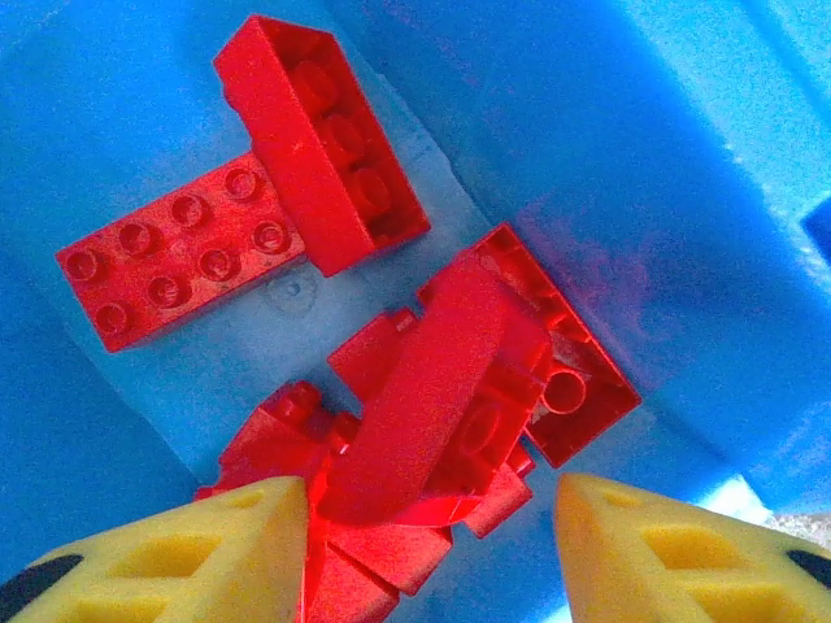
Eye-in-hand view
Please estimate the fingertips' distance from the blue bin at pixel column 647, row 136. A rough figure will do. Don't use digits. Seven centimetres
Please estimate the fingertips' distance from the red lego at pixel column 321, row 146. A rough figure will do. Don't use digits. Eight centimetres
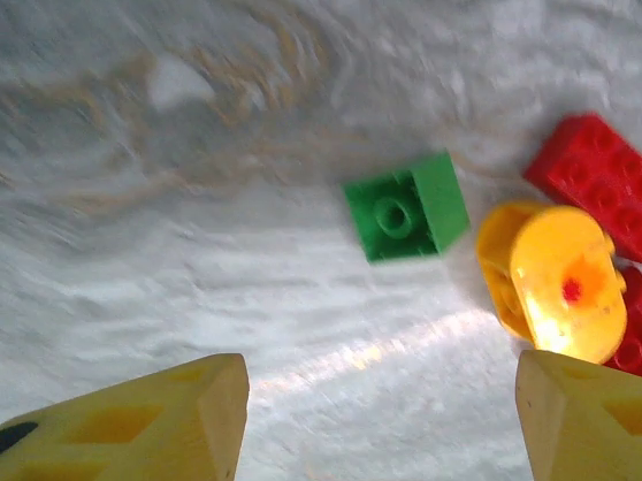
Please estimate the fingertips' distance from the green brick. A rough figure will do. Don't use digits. Seven centimetres
